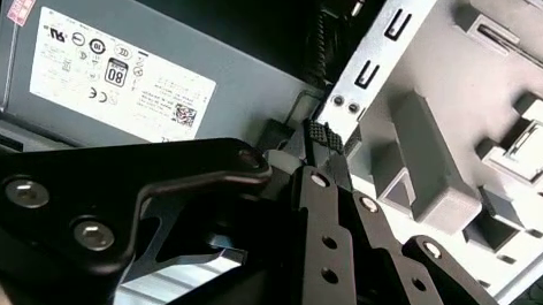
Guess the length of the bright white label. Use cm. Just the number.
7.8
